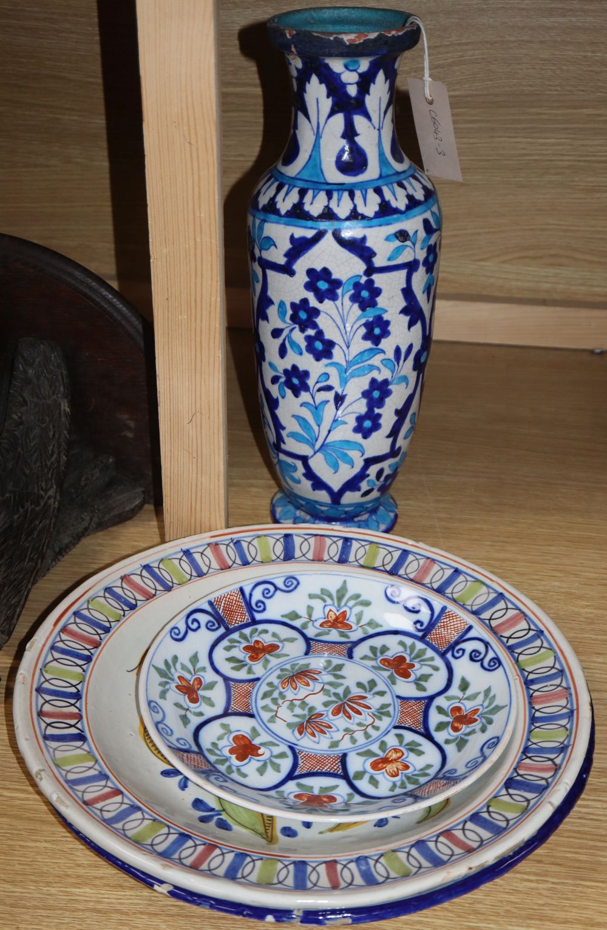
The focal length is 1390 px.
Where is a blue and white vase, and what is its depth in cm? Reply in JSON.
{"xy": [341, 271], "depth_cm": 96.3}
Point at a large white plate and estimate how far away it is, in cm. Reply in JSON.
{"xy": [247, 842], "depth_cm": 79.3}
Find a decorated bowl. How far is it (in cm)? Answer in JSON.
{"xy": [328, 694], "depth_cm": 90.9}
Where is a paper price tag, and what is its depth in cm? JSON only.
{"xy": [435, 129], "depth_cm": 99.5}
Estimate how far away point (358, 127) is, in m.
0.961
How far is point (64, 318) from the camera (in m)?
1.081
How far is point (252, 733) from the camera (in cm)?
88.5
